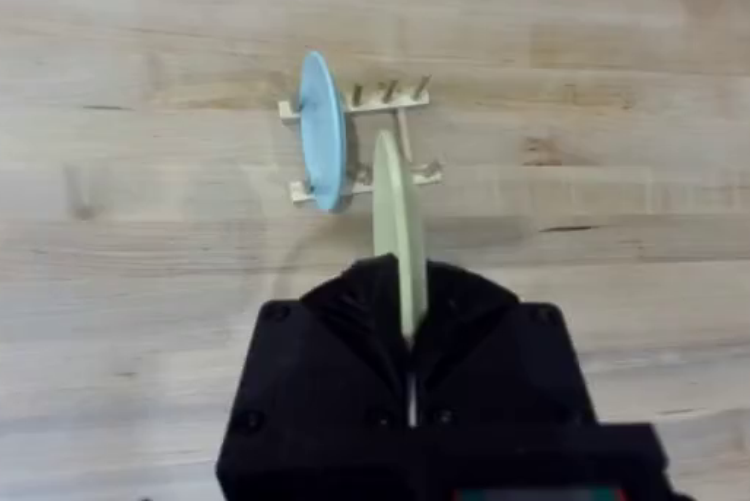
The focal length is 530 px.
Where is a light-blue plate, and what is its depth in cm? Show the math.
Pixel: (321, 108)
Opposite edges: (320, 54), (326, 210)
Size in the image = sqrt((326 - 320)**2 + (210 - 54)**2) = 156 px
Physical size ~ 10.7 cm
Distance from the camera = focal length * physical size / size in the image = 530 * 10.7 / 156 = 36.4 cm
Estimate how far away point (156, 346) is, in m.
0.419
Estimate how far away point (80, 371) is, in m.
0.408
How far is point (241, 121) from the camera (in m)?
0.442
